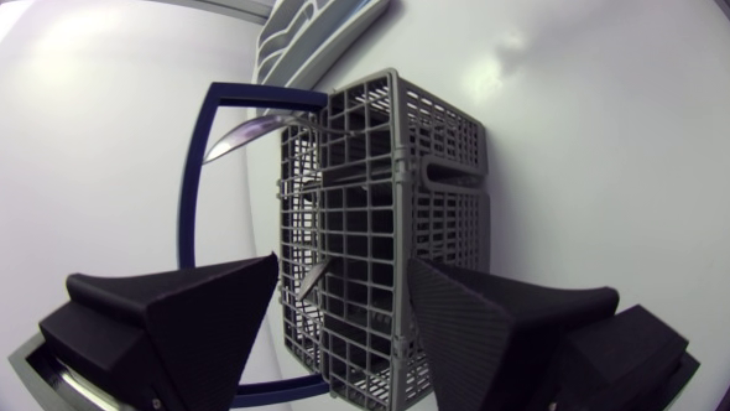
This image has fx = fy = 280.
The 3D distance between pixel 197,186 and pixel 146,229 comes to 555mm.
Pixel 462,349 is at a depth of 51mm.
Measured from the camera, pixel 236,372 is 65mm away.
